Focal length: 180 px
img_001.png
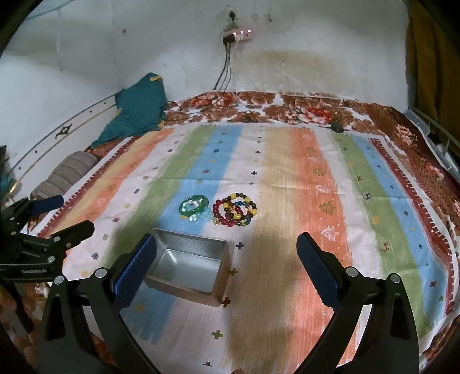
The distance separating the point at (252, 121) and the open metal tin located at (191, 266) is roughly 27.0 inches.
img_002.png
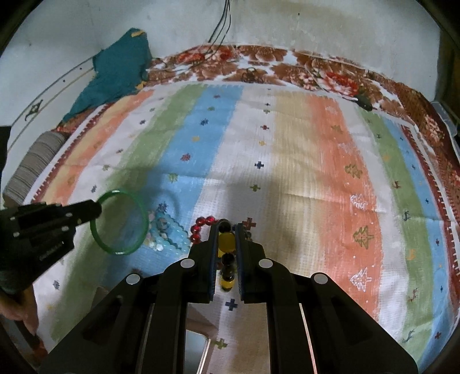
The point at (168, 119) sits 16.4 inches from the camera.
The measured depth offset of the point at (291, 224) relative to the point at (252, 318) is 2.6 inches.
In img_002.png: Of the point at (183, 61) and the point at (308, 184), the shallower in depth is the point at (308, 184).
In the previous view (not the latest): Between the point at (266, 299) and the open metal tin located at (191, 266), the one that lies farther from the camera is the open metal tin located at (191, 266).
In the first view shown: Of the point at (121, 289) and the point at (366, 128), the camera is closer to the point at (121, 289).
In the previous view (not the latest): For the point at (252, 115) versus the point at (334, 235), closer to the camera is the point at (334, 235).
